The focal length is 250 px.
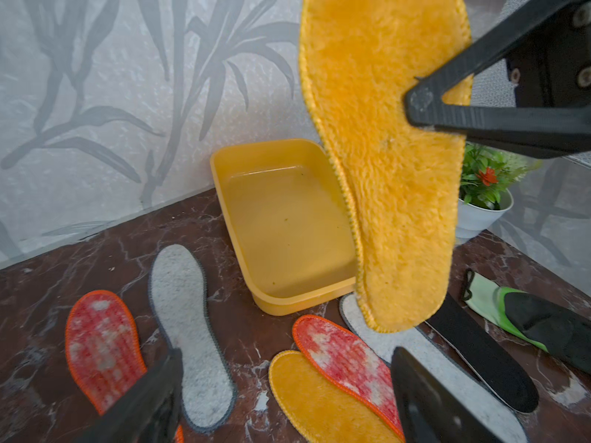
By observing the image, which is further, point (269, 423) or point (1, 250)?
point (1, 250)

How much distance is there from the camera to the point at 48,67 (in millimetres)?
305

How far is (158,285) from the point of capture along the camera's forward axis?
14.53 inches

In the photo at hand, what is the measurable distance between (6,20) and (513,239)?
882 mm

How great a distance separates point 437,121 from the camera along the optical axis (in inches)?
4.51

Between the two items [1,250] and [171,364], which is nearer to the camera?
[171,364]

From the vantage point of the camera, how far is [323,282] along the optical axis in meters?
0.411

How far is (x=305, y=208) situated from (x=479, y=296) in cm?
33.6

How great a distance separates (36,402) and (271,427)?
26.4cm

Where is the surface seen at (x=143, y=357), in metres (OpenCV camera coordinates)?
(-0.194, 0.162, 0.312)

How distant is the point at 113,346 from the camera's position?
308mm

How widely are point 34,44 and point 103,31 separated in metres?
0.077

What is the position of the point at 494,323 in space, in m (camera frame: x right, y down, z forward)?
(0.316, 0.152, 0.405)

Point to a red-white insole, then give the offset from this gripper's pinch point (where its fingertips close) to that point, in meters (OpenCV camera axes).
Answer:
(104,353), offset (-0.235, 0.103, 0.206)

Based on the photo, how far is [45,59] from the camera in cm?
30.1

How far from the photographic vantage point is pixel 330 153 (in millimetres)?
126

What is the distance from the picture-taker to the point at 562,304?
449mm

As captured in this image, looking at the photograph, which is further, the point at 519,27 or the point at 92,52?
the point at 92,52
